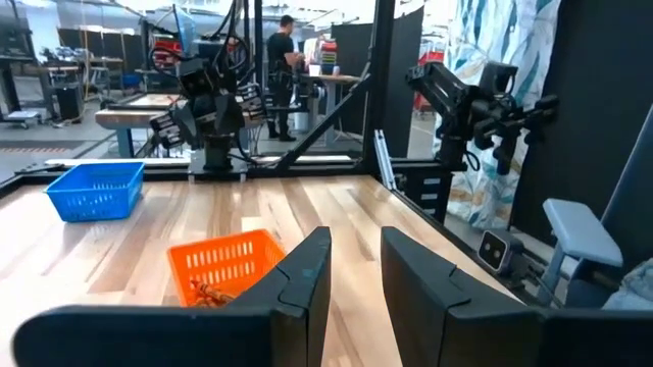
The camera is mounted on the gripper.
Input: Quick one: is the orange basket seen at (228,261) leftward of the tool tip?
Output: Yes.
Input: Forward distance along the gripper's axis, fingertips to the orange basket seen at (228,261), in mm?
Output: 236 millimetres.
